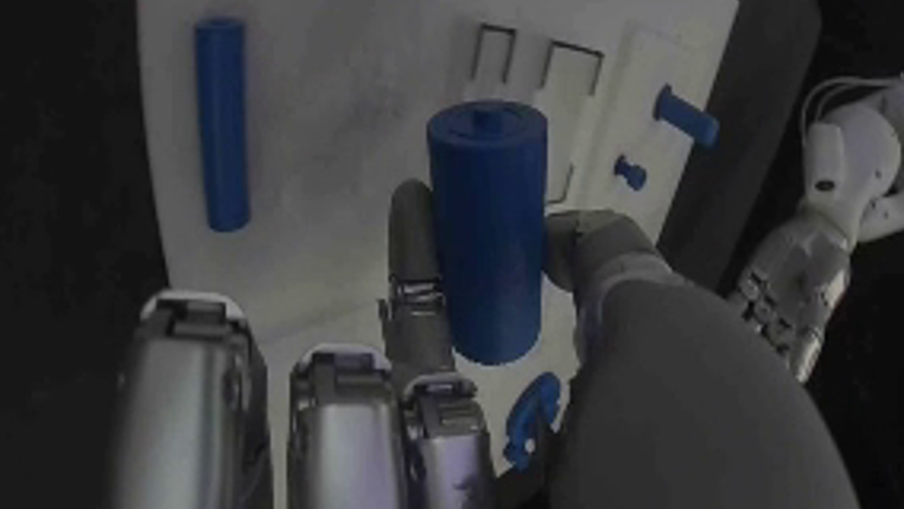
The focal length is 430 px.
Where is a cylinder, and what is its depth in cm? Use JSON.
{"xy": [221, 42], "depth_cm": 8.9}
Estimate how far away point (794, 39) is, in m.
0.454
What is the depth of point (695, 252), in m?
0.515
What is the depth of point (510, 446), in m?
0.380
